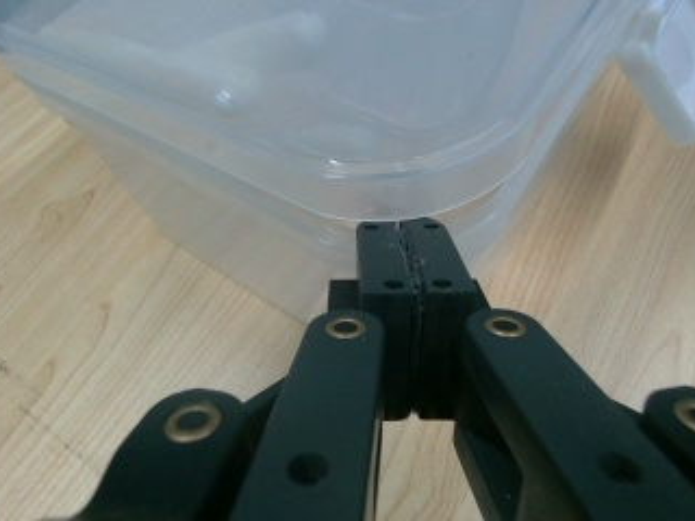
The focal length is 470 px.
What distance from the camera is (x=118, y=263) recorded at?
0.24 m

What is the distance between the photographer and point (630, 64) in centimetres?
16.1

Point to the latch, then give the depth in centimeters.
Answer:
(691, 66), 18.4 centimeters

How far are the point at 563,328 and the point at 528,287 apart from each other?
0.076ft

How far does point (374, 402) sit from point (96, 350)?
195mm

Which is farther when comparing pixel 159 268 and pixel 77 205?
pixel 77 205

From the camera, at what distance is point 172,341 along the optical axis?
214 mm

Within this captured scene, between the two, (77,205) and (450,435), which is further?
(77,205)

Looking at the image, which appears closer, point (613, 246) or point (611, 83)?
point (613, 246)

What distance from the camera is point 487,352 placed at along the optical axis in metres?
0.07

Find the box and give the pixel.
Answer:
(261, 98)

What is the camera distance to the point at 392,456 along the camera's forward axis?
17.9 centimetres

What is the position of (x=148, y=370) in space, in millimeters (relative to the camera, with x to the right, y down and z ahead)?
(-87, 48, 208)

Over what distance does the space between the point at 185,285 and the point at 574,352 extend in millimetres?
178

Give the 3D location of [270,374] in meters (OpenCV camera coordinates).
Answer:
(-0.032, 0.048, 0.201)

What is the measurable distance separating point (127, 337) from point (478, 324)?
0.19 m

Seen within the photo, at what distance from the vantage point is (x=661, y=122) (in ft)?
0.56

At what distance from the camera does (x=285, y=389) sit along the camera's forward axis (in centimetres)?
6.4

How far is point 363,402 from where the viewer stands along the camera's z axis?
6.1 cm
